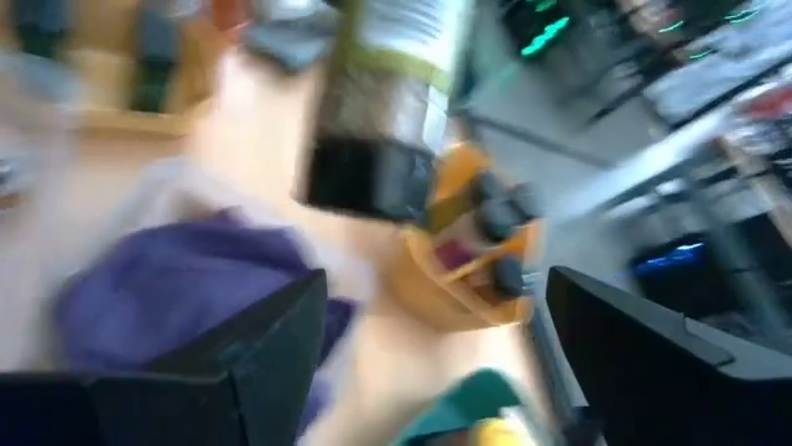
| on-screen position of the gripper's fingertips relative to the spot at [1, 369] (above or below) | above |
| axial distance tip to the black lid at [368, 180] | 2cm |
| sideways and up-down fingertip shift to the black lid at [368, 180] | 2cm to the left / 3cm up |
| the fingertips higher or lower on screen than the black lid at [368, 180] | lower |
